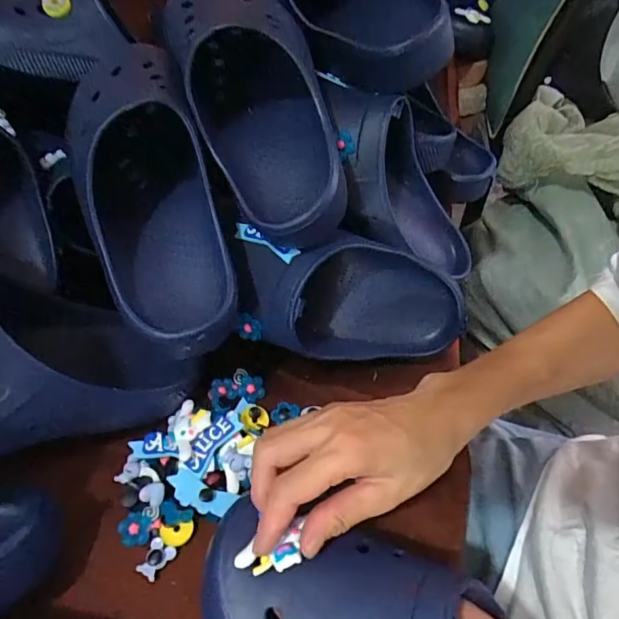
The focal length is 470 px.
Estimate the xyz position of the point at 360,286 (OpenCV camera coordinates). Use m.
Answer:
(0.046, -0.021, 0.429)

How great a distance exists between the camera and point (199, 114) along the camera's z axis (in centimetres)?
35.3

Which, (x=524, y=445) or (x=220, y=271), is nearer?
(x=220, y=271)

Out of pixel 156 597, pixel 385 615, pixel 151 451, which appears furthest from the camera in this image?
pixel 151 451

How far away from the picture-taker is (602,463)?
0.437 meters

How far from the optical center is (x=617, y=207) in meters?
0.721

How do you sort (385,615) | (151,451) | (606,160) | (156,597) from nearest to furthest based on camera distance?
(385,615) < (156,597) < (151,451) < (606,160)

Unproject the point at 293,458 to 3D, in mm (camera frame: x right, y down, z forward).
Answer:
(-9, 86, 275)

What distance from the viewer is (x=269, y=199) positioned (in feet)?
1.196

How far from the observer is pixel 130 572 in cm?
33.9

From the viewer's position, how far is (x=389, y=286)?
427 mm

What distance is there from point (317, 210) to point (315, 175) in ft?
0.140

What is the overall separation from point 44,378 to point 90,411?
49 mm

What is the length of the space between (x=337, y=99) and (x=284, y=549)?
0.381 m

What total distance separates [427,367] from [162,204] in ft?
0.915

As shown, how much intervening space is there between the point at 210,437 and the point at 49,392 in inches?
4.72

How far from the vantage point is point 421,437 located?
28.0 cm

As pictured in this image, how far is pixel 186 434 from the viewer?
376mm

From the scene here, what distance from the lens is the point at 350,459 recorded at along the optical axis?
10.17 inches

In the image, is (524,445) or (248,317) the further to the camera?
(524,445)

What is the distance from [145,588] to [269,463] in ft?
0.505

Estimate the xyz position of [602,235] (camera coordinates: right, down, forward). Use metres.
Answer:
(0.448, -0.114, 0.721)

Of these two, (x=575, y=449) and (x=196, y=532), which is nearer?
(x=196, y=532)
